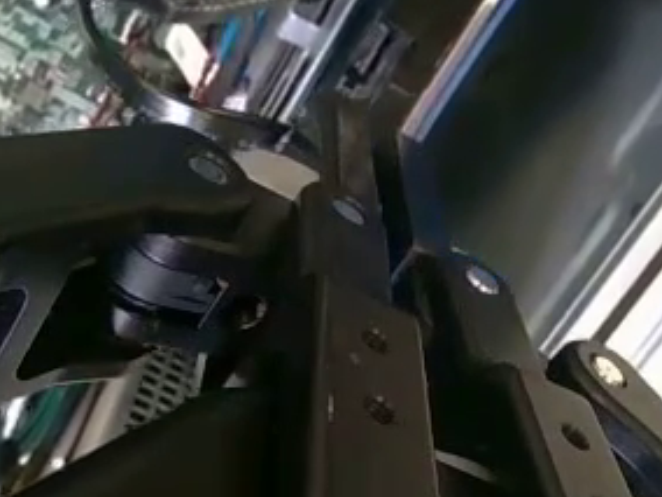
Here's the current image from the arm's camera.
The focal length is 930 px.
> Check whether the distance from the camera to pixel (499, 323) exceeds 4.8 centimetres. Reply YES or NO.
YES
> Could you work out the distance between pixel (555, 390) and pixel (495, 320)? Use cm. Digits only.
1.8
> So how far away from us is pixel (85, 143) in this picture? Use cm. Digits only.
10.4
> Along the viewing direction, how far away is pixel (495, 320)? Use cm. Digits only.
11.9
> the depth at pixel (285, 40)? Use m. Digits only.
0.226
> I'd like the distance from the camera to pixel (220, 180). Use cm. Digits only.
11.3
